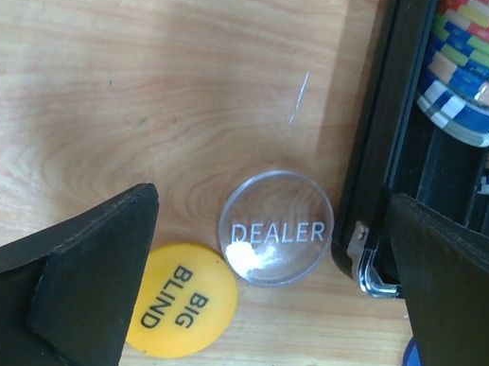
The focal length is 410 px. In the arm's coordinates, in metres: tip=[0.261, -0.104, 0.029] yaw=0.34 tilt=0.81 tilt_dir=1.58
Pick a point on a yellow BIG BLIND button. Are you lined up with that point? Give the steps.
Yellow BIG BLIND button: pixel (183, 312)
Where the gripper would land, going straight down: (255, 188)
Offset right in the image ≈ -0.029 m
Offset up in the image ≈ -0.049 m
Image right, in the arm's axes = (cos(yaw), sin(yaw)) = (cos(0.34), sin(0.34)) = (0.943, 0.333)
Image up, in the arm's axes = (-sin(yaw), cos(yaw)) = (-0.333, 0.943)
Move = offset right × image right + offset up × image up = -0.029 × (0.943, 0.333) + (-0.049) × (-0.333, 0.943) = (-0.011, -0.056) m
Goal = tip + move = (0.261, -0.104) + (-0.011, -0.056) = (0.250, -0.160) m
Distance to move = √((-0.011)² + (-0.056)²) = 0.057 m
Lined up (within 0.02 m)? 0.057 ≥ 0.02, so no
